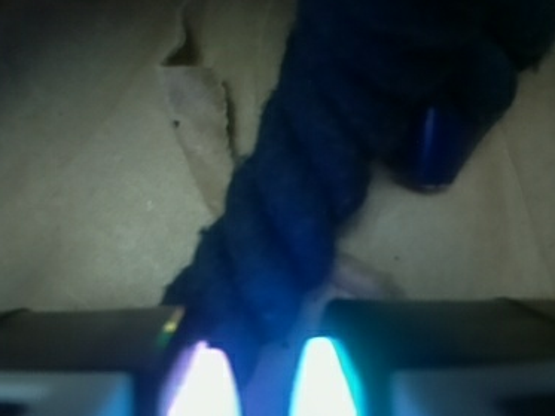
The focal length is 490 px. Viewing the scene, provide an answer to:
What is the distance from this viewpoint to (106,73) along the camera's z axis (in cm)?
7.7

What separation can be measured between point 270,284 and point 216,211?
1.4 cm

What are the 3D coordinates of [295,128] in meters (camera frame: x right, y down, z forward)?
(0.002, -0.010, 0.065)

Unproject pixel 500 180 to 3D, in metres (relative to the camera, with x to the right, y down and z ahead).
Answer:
(0.036, -0.004, 0.079)

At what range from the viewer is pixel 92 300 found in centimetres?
7.3

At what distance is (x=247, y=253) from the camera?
0.068 meters

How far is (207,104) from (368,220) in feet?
0.101

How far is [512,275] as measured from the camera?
0.254 feet

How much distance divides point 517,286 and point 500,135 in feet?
0.079

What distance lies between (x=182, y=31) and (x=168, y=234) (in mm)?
33

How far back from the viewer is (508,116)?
81 millimetres

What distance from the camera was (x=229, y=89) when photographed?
7.7 centimetres

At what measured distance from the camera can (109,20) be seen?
0.077m

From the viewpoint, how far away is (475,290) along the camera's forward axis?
0.077 meters

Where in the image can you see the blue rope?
(298, 179)
